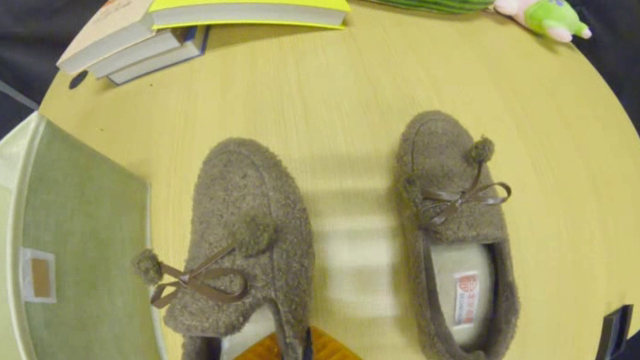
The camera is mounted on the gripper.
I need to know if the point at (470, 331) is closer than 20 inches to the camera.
Yes

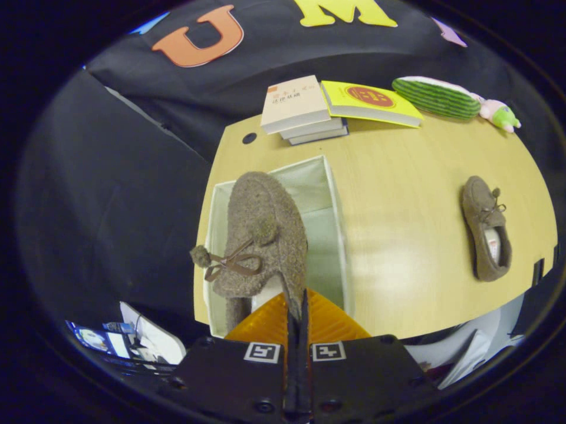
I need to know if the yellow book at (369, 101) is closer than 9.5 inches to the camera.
No

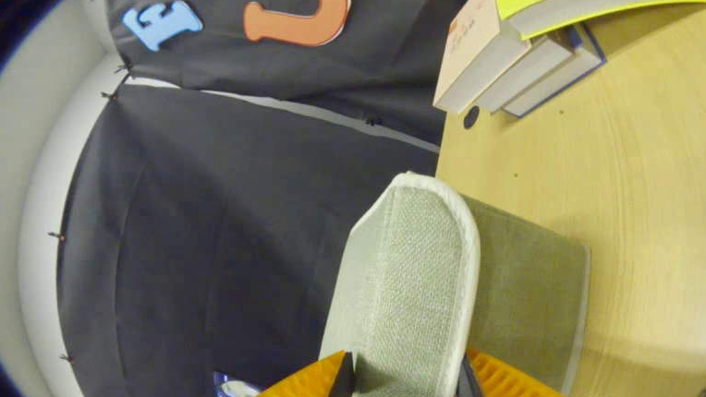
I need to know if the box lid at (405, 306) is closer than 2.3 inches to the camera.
No

